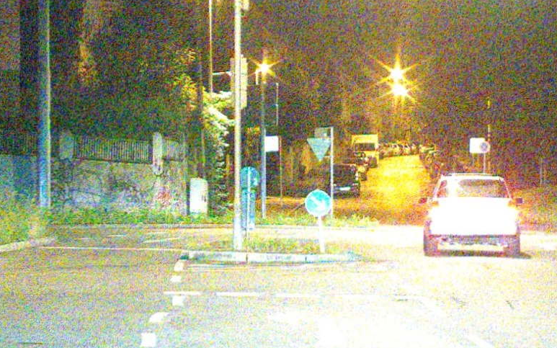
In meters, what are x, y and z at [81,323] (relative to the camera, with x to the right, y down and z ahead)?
(-1.87, 1.41, 23.54)

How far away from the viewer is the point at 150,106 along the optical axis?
73.1 metres

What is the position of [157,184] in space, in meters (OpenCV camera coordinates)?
(-3.53, 0.32, 72.48)

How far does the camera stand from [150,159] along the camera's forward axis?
238 feet

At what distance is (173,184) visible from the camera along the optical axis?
240 ft

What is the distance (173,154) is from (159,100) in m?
1.96

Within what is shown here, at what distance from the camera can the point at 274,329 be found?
23.0 metres

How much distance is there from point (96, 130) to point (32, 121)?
220 centimetres

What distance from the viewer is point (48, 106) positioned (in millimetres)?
80486

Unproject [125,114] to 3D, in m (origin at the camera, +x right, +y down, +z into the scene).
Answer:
(-4.43, -1.71, 72.09)

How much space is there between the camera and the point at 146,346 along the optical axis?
2086cm

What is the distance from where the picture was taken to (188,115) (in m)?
75.1

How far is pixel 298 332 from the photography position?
2275cm

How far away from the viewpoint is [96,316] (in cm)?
2457
